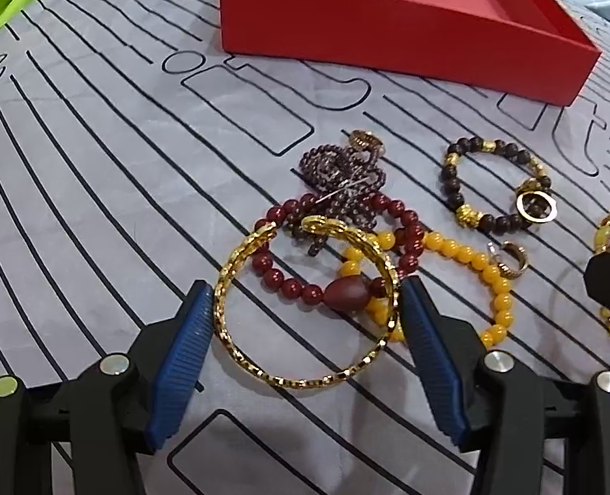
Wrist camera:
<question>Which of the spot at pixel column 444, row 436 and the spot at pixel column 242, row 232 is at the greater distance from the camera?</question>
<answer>spot at pixel column 242, row 232</answer>
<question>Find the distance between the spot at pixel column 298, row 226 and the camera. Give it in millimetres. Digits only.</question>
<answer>162</answer>
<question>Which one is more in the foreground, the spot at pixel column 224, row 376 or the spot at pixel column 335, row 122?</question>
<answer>spot at pixel column 224, row 376</answer>
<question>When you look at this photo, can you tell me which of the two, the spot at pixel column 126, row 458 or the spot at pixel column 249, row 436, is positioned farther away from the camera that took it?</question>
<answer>spot at pixel column 249, row 436</answer>
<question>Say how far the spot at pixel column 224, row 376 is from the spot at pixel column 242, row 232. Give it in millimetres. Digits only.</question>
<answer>58</answer>
